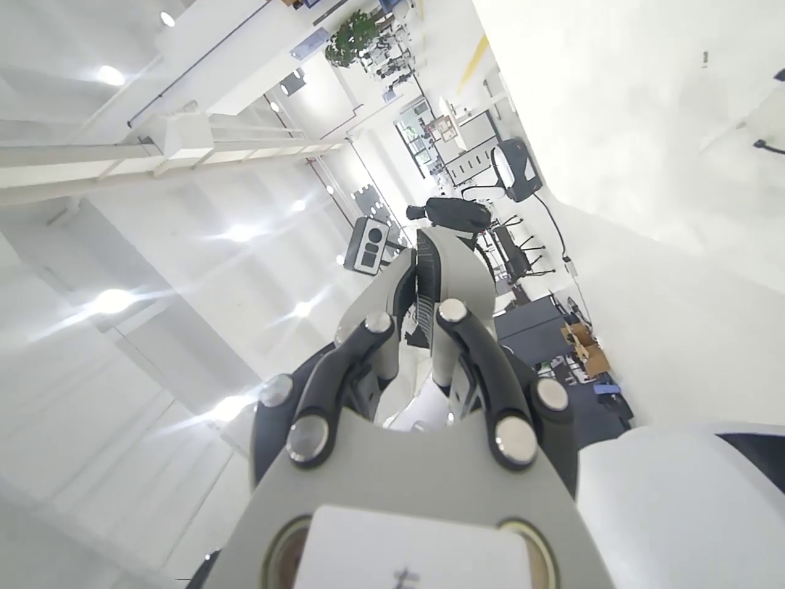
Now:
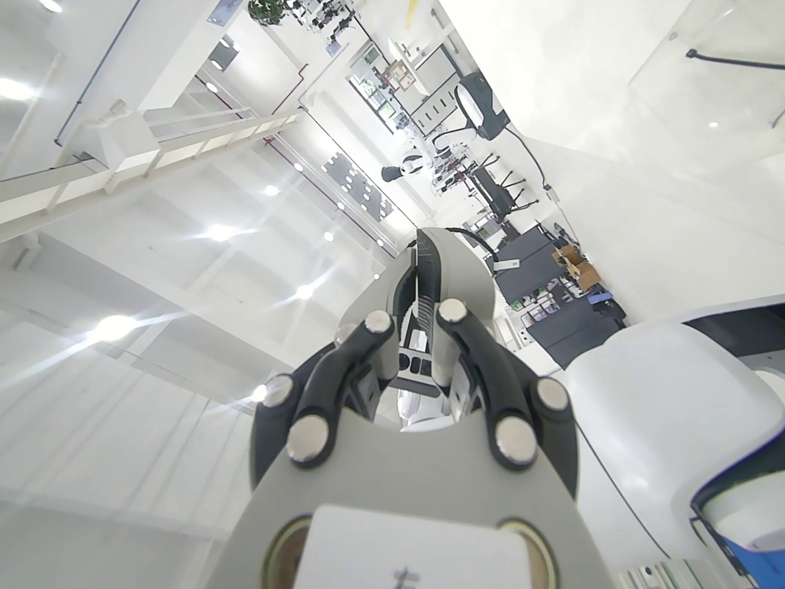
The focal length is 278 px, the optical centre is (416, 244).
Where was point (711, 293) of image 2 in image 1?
[734, 412]
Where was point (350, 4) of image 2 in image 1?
[413, 64]
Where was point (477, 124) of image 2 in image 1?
[507, 185]
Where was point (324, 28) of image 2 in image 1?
[385, 78]
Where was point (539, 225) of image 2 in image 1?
[552, 296]
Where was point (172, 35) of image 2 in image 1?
[255, 59]
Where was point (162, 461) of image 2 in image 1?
[107, 456]
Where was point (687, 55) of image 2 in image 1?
[755, 144]
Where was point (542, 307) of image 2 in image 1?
hidden
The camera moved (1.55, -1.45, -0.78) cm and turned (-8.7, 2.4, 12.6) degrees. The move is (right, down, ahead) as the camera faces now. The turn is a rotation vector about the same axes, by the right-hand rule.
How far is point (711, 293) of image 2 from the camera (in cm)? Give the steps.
In image 1: (734, 412)
Lens distortion: small
Corrected for the turn = (734, 412) rotated by (8.7, -2.4, -12.6) degrees = (713, 290)
Shift in y = 290 - 293 = -3 px, too small to triangulate
Estimated depth ≈ 183.1 cm
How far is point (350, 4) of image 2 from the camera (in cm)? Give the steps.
In image 1: (413, 64)
Lens distortion: small
Corrected for the turn = (413, 64) rotated by (8.7, -2.4, -12.6) degrees = (351, 4)
Shift in x = 351 - 350 = 1 px, too small to triangulate
Estimated depth ≈ 537.6 cm
